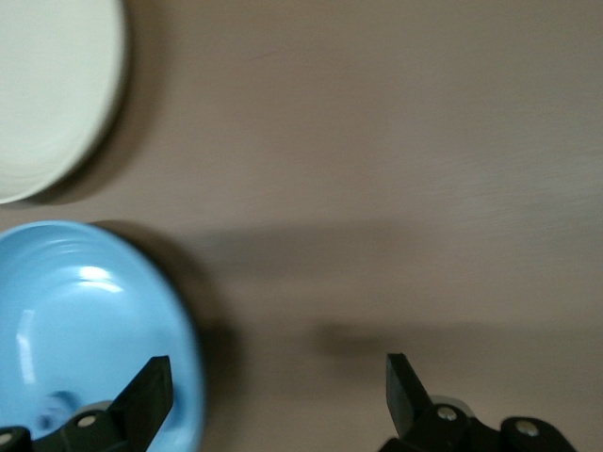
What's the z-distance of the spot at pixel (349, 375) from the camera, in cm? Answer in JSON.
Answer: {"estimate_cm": 21.0}
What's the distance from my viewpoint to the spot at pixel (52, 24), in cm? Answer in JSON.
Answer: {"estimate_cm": 25.5}
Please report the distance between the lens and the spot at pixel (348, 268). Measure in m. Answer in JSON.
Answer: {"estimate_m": 0.210}
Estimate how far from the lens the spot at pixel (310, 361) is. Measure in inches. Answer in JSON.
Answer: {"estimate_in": 8.5}
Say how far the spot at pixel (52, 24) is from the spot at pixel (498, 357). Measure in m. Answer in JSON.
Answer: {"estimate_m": 0.358}
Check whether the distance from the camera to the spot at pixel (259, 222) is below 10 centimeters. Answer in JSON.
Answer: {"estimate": false}
